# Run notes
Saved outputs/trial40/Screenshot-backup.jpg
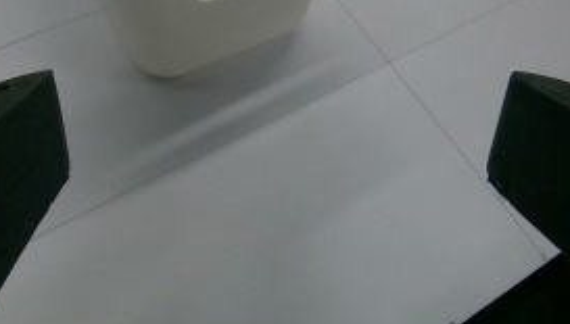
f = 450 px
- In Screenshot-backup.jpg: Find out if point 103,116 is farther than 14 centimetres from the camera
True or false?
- true
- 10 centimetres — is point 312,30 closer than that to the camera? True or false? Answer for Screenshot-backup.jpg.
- false
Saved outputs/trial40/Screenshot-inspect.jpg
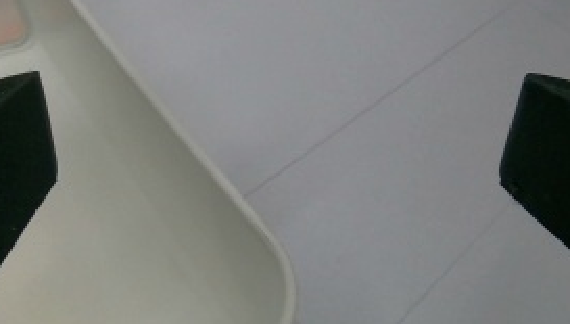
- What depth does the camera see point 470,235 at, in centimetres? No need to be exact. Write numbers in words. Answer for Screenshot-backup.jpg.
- twenty centimetres
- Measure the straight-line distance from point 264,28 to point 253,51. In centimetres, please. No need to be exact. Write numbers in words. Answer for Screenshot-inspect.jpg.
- two centimetres
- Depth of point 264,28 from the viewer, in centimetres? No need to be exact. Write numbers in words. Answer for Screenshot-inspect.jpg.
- thirty centimetres
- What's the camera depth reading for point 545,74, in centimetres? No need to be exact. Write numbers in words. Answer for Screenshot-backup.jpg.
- twenty-three centimetres
